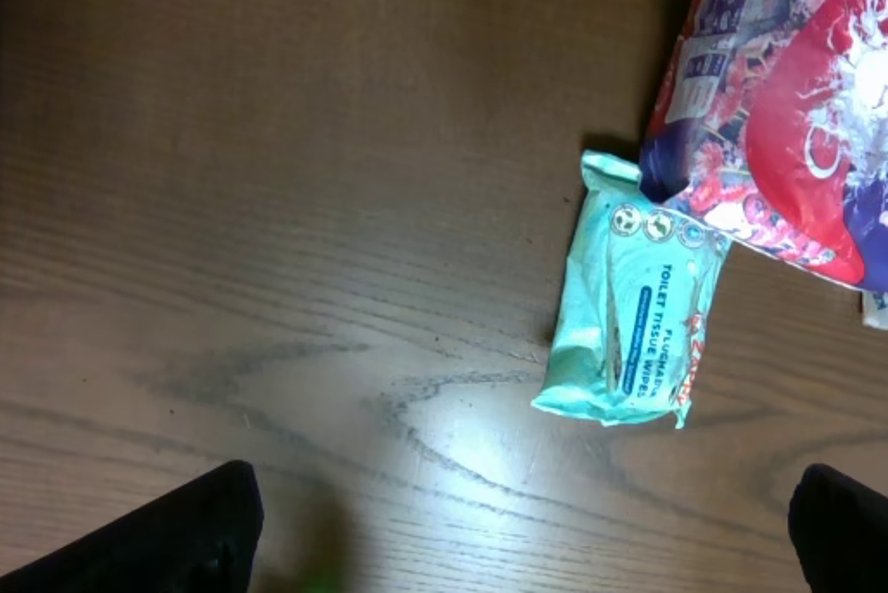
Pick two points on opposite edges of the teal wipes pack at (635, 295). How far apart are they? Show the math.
Actual size ≈ 6.6 cm
Edges: (566, 281), (708, 310)
Size in the image = √((708 − 566)² + (310 − 281)²) = 145 px
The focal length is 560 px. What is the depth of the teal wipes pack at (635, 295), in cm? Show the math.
Depth = focal length × actual size ÷ size in the image = 560 × 6.6 ÷ 145 = 25.5 cm
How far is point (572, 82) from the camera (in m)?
0.257
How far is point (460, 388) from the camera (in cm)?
29.2
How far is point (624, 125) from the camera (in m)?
0.262
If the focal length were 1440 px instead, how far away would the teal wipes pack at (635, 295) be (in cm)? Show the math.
Depth = focal length × actual size ÷ size in the image = 1440 × 6.6 ÷ 145 = 65.5 cm
